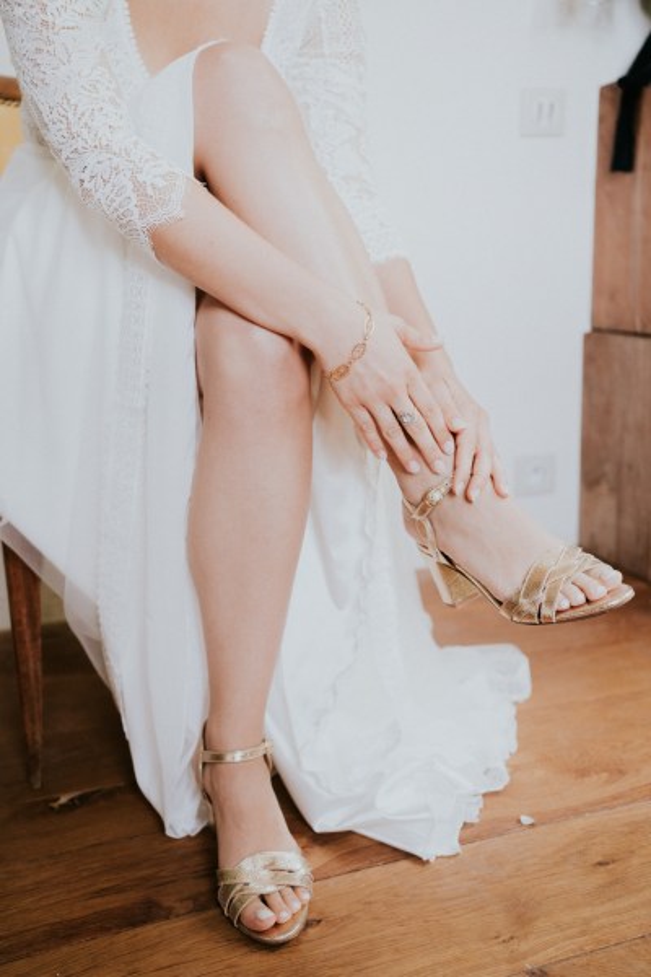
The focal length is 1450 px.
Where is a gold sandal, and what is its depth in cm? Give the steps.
Location: (533, 583)
Endpoints: (417, 541), (620, 606)
Size in pixels = sqrt((620 - 417)^2 + (606 - 541)^2) = 213 px
Actual size ≈ 21.3 cm
Depth = focal length * actual size / size in pixels = 1450 * 21.3 / 213 = 145.0 cm
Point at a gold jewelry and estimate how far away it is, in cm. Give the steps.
Location: (355, 349)
Endpoints: (336, 381), (371, 313)
Size in pixels = sqrt((371 - 336)^2 + (381 - 313)^2) = 76 px
Actual size ≈ 7.7 cm
Depth = focal length * actual size / size in pixels = 1450 * 7.7 / 76 = 146.9 cm
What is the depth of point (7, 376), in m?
1.57
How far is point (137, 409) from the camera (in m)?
1.52
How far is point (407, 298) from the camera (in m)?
1.66
